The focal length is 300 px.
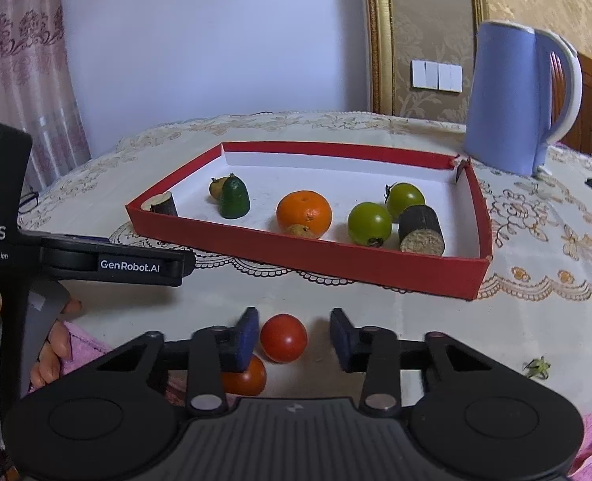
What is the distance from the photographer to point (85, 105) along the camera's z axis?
38.03 inches

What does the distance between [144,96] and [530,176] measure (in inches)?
47.55

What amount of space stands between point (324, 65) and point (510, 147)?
0.709m

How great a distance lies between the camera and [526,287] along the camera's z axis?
0.564ft

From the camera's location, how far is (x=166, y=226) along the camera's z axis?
9.43 inches

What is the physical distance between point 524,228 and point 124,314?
0.360 meters

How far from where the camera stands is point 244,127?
57.3 cm

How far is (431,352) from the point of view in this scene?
0.248 ft

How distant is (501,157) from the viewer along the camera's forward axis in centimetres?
34.3

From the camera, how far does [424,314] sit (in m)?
0.169

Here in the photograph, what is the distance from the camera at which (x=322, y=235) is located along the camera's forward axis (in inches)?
9.64

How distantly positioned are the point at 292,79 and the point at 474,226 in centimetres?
86.6

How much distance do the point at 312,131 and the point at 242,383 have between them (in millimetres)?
477

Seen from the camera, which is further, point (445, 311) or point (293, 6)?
point (293, 6)

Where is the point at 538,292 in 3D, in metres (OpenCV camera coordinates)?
(0.183, 0.038, 0.165)

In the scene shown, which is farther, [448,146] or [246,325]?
[448,146]

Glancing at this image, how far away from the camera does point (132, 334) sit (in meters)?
0.170

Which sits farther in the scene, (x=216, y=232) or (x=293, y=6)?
(x=293, y=6)

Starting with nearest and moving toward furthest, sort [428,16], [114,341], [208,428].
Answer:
[208,428], [114,341], [428,16]

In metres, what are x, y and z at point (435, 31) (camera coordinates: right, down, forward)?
(0.418, -0.630, 0.656)

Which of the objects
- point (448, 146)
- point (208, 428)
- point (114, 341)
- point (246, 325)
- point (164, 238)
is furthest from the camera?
point (448, 146)

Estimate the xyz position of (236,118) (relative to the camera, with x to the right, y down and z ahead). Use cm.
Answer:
(-14.6, -29.9, 67.5)

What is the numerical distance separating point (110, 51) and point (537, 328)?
4.586 ft
